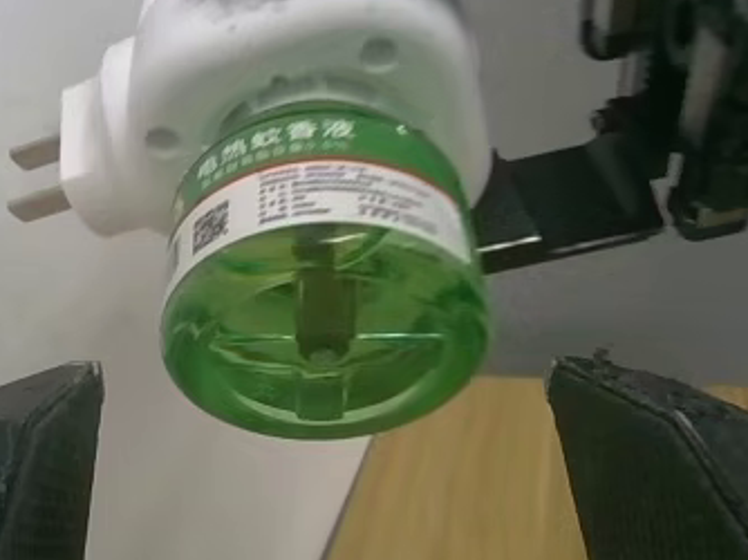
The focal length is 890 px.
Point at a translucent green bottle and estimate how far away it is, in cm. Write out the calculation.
Pixel: (323, 316)
Endpoints: (324, 104), (324, 437)
Span in pixels = 437 - 104 = 333 px
Real span ≈ 4.4 cm
Depth = focal length × real span / span in pixels = 890 × 4.4 / 333 = 11.8 cm
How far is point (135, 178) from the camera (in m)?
0.129
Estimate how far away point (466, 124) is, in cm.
12.2
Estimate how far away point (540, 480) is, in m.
0.476
